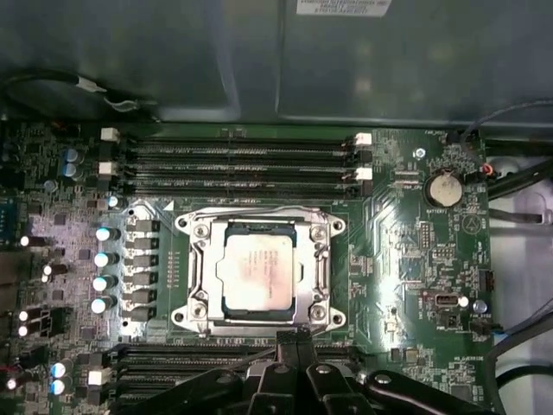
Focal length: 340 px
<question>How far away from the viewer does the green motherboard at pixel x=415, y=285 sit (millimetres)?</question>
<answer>208 mm</answer>
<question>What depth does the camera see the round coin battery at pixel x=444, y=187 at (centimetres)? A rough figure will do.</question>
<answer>21 cm</answer>
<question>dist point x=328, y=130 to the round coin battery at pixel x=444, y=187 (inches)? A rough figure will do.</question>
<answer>3 in</answer>
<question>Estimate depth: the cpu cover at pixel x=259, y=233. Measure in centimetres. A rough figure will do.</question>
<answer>20 cm</answer>
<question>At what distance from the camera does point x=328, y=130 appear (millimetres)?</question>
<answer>214 mm</answer>
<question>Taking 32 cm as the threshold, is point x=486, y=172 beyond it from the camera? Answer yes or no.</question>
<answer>no</answer>
